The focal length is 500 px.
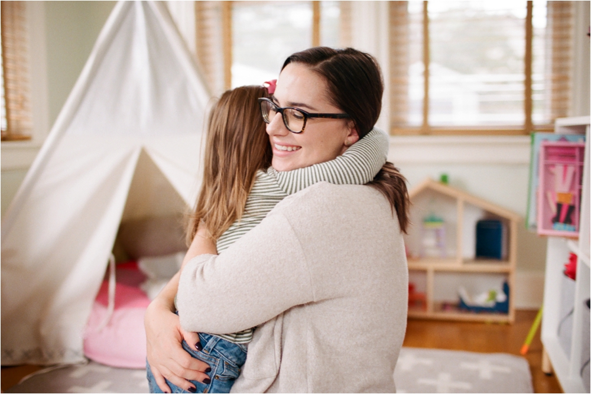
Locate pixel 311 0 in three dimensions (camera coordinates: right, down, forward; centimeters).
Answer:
(10, -118, 297)

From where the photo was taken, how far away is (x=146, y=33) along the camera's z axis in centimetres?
191

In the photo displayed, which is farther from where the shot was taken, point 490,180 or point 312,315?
point 490,180

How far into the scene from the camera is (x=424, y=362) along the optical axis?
2.19 m

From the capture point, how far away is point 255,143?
1104 mm

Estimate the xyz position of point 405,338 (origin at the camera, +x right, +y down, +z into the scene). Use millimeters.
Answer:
(543, 696, 2447)

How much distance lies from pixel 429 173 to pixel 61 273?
2.00 meters

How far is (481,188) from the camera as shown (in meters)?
2.86

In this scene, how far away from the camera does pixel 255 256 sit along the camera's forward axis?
813mm

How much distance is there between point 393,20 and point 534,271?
165cm

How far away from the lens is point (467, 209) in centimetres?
287

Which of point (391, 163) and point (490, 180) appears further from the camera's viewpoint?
point (490, 180)

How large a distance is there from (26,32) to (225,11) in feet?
3.64

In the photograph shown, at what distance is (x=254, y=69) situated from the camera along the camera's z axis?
309 centimetres

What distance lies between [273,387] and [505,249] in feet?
7.28

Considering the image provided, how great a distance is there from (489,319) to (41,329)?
2.17 m

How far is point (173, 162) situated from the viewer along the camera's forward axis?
2.09m

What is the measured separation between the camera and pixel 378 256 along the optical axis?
2.86ft

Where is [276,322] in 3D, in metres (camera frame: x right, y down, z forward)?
(-0.04, 0.23, 0.92)

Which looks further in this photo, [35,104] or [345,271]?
[35,104]

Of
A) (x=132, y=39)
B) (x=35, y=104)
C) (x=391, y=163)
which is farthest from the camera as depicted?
(x=35, y=104)

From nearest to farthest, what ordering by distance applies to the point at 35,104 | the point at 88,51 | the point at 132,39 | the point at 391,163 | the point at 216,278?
the point at 216,278, the point at 391,163, the point at 132,39, the point at 35,104, the point at 88,51

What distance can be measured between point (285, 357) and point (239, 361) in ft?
0.37
